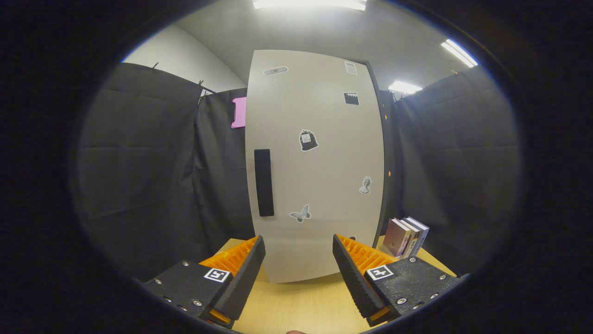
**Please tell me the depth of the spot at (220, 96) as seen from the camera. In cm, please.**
~101.6 cm

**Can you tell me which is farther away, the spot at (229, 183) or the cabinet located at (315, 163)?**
the spot at (229, 183)

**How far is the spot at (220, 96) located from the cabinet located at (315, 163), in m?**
~1.245 m

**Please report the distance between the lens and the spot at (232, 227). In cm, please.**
~92.2 cm

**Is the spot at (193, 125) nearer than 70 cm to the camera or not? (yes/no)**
no

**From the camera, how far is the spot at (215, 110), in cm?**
~98.7 cm

